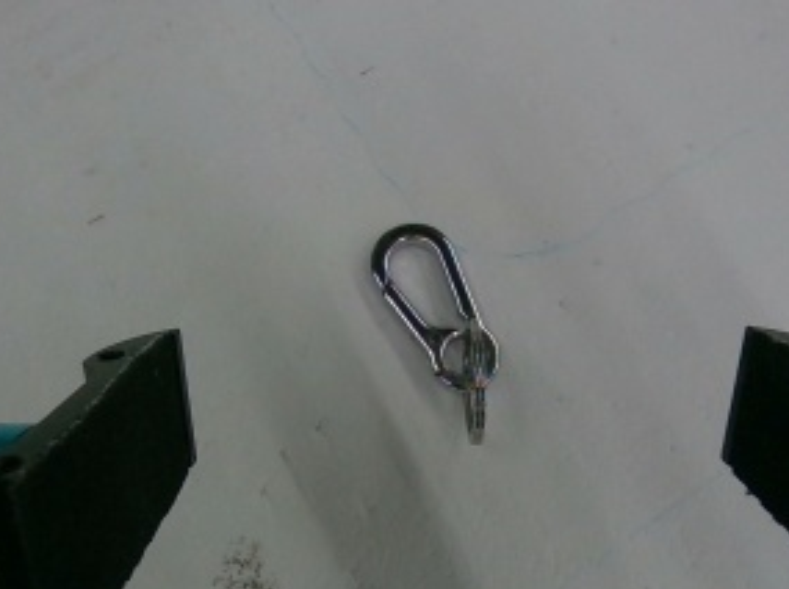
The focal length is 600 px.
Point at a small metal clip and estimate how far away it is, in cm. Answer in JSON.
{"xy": [469, 380], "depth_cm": 15.7}
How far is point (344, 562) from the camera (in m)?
0.150
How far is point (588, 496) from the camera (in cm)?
15.3
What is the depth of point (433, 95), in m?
0.174
